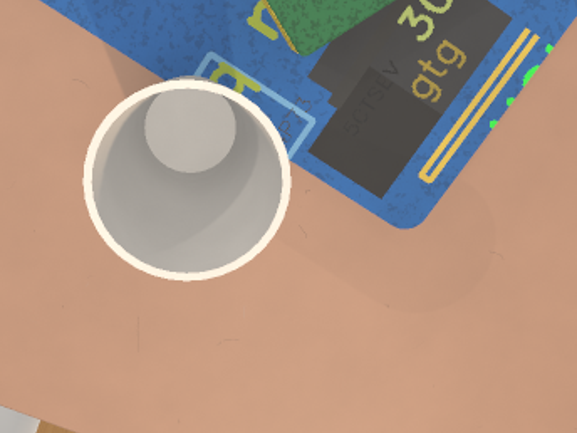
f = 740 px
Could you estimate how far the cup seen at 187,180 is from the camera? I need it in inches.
14.0 inches
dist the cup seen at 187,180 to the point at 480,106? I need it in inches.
5.9 inches
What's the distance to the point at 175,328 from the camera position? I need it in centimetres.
39.8 centimetres
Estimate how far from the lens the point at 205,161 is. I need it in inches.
14.4 inches
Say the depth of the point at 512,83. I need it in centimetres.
37.8 centimetres
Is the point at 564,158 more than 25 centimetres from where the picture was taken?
Yes
